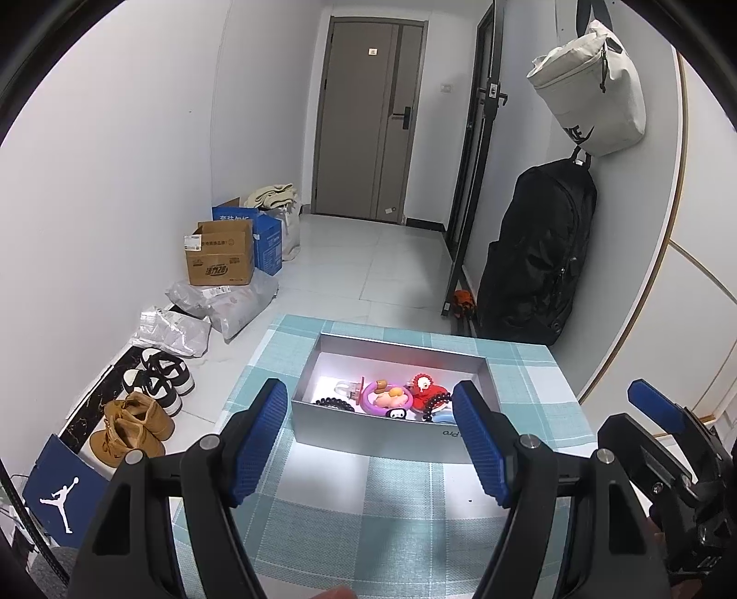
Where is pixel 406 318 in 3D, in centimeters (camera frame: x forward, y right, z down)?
(122.2, 16.7, 1.5)

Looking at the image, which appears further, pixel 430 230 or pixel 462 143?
pixel 430 230

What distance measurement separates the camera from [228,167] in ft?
3.816

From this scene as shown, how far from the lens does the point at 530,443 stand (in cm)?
7.0

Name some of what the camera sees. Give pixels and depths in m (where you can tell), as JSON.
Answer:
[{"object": "shut door", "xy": [369, 129], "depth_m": 2.041}, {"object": "white bag", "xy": [590, 92]}, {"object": "red plush charm", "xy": [424, 390], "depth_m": 0.285}, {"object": "black bead bracelet", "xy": [334, 403]}, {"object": "black backpack", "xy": [535, 258], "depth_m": 0.476}, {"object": "open grey box", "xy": [401, 350], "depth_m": 0.292}]

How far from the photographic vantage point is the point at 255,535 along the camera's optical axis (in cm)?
15.8

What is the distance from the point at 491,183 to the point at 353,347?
4.080ft

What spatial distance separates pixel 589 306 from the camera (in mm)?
456

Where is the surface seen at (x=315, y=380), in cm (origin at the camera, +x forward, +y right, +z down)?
(29.6, -5.6, 7.1)

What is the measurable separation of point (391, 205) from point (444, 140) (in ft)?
2.491

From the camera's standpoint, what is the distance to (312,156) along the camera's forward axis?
2186 mm

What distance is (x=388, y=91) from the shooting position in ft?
6.004

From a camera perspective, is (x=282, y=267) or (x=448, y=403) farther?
(x=282, y=267)

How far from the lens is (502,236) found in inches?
23.89

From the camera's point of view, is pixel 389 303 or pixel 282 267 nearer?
pixel 389 303

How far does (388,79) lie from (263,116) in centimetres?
119.9

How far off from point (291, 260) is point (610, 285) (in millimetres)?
1526

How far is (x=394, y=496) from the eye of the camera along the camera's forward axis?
0.207 meters
